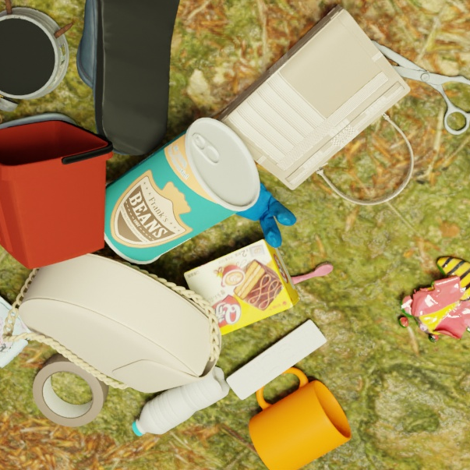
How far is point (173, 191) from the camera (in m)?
0.688
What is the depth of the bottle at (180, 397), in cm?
89.8
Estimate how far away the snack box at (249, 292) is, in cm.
82.5
